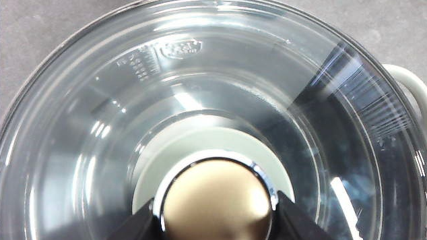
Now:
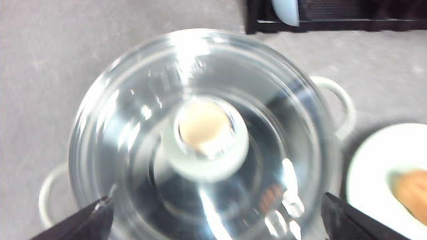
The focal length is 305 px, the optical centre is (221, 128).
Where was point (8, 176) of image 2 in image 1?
out of view
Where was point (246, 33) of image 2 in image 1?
out of view
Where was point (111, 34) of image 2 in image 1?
out of view
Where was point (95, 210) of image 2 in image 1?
on the gripper
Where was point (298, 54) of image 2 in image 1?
[328, 12]
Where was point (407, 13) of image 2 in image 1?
out of view
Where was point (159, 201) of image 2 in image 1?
hidden
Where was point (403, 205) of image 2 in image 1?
out of view
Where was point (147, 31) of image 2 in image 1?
out of view
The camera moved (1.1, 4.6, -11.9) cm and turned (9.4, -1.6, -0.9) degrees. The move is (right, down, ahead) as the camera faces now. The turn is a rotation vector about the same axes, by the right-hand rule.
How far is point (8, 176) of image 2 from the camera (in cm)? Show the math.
In image 1: out of view, so can't triangulate
Estimated depth ≈ 40.4 cm
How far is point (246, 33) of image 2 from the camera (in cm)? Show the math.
In image 1: out of view, so can't triangulate
Estimated depth ≈ 47.7 cm
